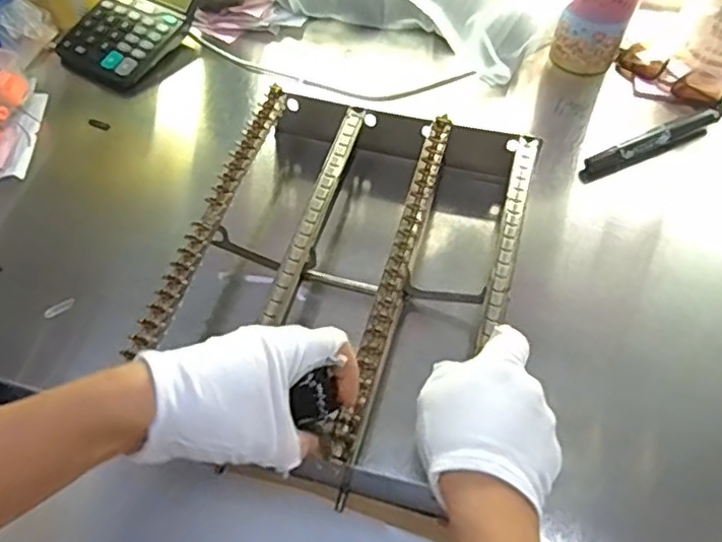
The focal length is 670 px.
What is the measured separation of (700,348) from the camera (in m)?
0.846

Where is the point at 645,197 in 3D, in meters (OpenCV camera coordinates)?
(0.361, -0.097, 0.868)

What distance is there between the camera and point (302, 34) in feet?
2.455

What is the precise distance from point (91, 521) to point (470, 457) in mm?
252

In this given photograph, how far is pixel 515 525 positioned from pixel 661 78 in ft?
1.714

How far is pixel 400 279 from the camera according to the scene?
0.485 meters

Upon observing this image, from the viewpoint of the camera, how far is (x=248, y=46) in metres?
0.761

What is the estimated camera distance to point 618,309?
35.26 inches

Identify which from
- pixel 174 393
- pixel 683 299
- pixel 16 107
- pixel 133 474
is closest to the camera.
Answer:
pixel 174 393

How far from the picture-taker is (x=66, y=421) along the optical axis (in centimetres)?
32.0

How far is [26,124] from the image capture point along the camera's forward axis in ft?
2.130

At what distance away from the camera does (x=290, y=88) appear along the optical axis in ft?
2.049

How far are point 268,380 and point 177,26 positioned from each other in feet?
1.623

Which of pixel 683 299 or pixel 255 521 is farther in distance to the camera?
pixel 683 299

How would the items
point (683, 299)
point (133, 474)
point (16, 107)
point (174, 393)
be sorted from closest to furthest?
point (174, 393) → point (133, 474) → point (16, 107) → point (683, 299)

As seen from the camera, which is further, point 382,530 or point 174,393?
point 382,530

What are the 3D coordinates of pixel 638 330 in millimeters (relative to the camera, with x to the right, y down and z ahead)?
(352, 72, 889)

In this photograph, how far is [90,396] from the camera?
1.067 ft

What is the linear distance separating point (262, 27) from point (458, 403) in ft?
1.683

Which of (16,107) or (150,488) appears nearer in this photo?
(150,488)

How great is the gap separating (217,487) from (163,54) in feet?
1.526

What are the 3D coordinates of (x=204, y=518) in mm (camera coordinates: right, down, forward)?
(-108, 167, 471)

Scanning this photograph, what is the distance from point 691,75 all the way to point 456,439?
1.699 feet
